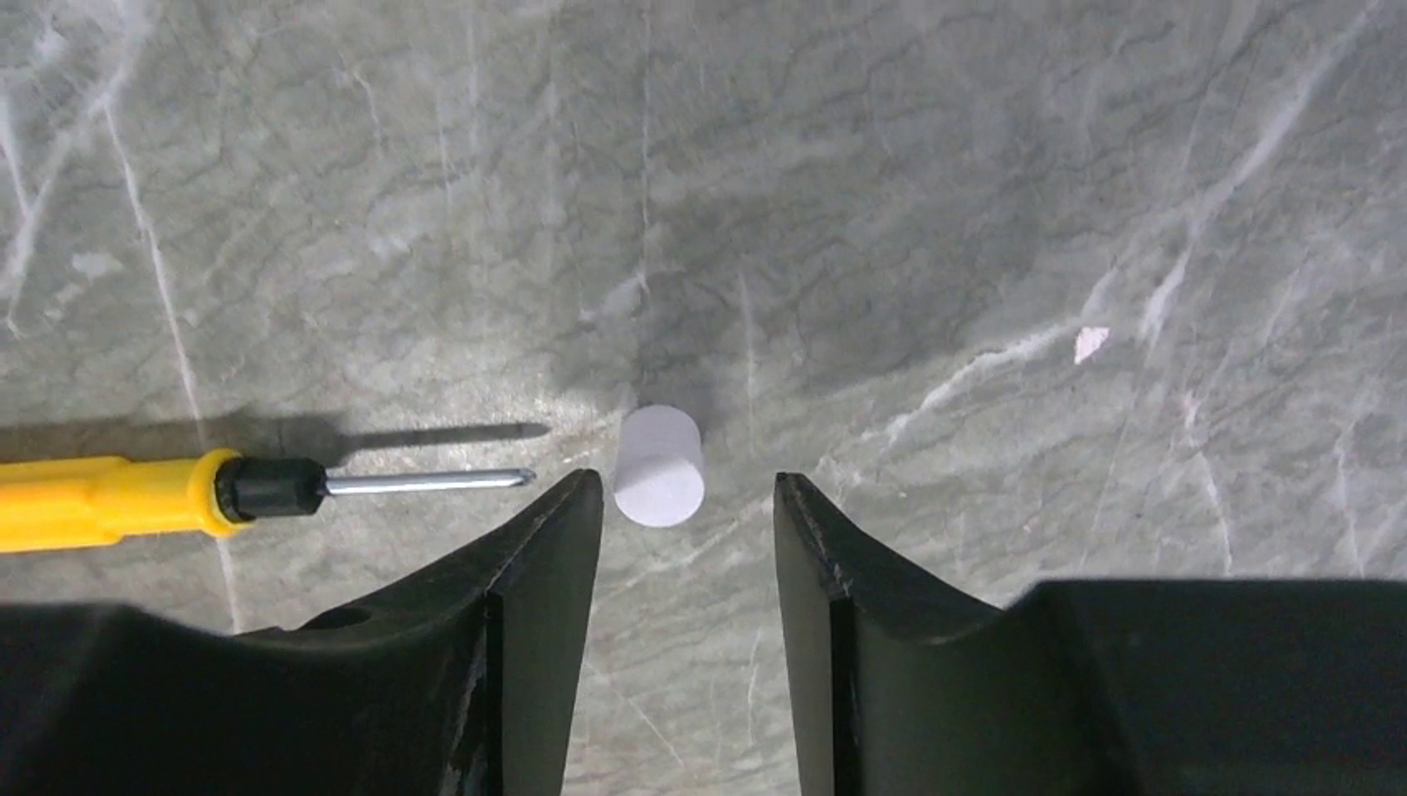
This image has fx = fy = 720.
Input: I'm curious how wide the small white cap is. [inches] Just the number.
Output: 0.7
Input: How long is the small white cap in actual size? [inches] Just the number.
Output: 1.1
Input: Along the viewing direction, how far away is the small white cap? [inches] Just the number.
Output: 5.9
